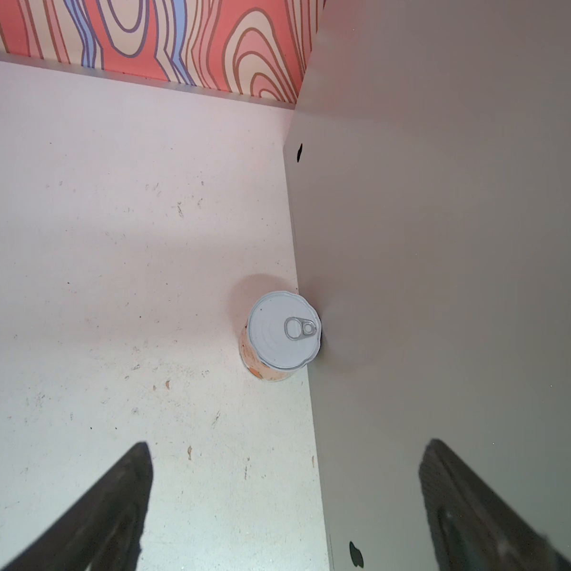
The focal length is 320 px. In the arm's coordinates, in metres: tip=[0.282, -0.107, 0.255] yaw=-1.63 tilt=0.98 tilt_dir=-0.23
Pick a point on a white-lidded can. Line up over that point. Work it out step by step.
White-lidded can: pixel (280, 336)
Spot straight below the gripper: (216, 465)
Offset right in the image: about 0.046 m
Offset up in the image: about 0.101 m
Image right, in the arm's axes = (cos(yaw), sin(yaw)) = (cos(-1.63), sin(-1.63)) = (-0.059, -0.998)
Image up, in the arm's axes = (-sin(yaw), cos(yaw)) = (0.998, -0.059)
Move = offset right * image right + offset up * image up = 0.046 * (-0.059, -0.998) + 0.101 * (0.998, -0.059) = (0.098, -0.052) m
Target = tip + move = (0.282, -0.107) + (0.098, -0.052) = (0.380, -0.159) m
Length of the move = sqrt(0.098^2 + (-0.052)^2) = 0.111 m
Lined up to begin with (within 0.02 m)? 0.111 >= 0.02, so no
